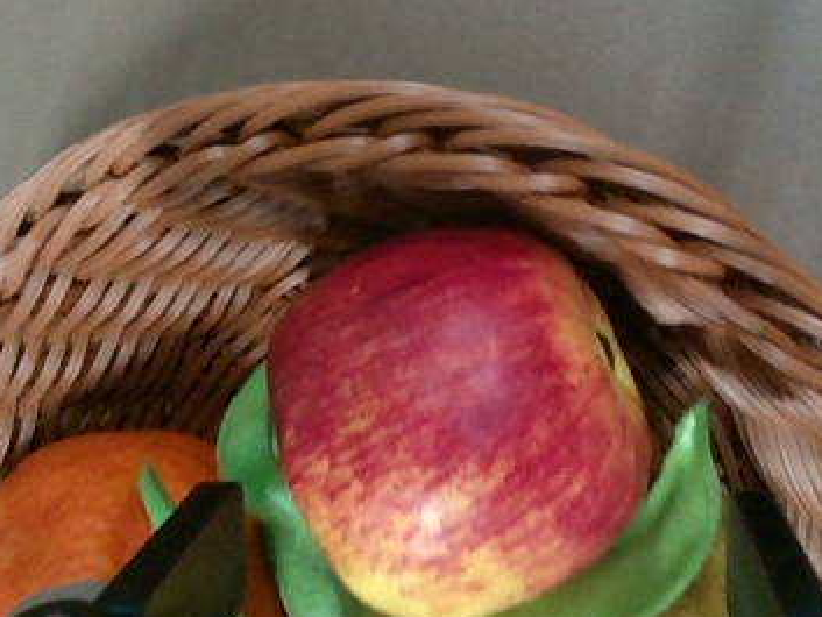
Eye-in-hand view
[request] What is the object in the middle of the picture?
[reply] An apple, likely artificial
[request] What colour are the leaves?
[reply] Green
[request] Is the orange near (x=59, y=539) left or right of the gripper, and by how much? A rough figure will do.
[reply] left 9 cm
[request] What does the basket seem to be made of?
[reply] It seems to be made of woven brown wicker.
